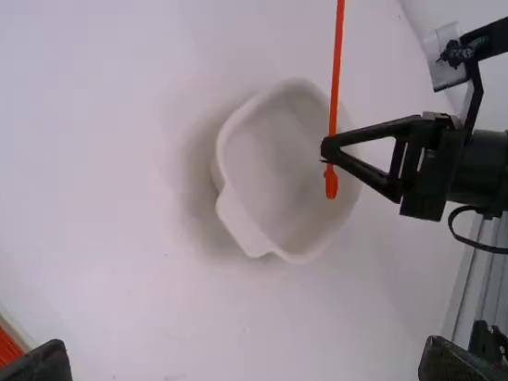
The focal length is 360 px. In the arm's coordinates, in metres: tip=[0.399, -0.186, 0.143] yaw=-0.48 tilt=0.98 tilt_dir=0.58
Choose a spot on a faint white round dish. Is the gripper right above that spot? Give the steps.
Faint white round dish: pixel (274, 209)
Going straight down, the gripper lands at: (85, 358)
Offset right in the picture ≈ 0.161 m
Offset up in the picture ≈ 0.139 m
Picture right, in the arm's axes = (cos(yaw), sin(yaw)) = (cos(-0.48), sin(-0.48)) = (0.887, -0.462)
Picture up, in the arm's axes = (-sin(yaw), cos(yaw)) = (0.462, 0.887)
Move = offset right × picture right + offset up × picture up = 0.161 × (0.887, -0.462) + 0.139 × (0.462, 0.887) = (0.207, 0.049) m
Target = tip + move = (0.399, -0.186) + (0.207, 0.049) = (0.606, -0.137) m
Distance to move = √(0.207² + 0.049²) = 0.213 m
Lined up (within 0.02 m)? 0.213 ≥ 0.02, so no
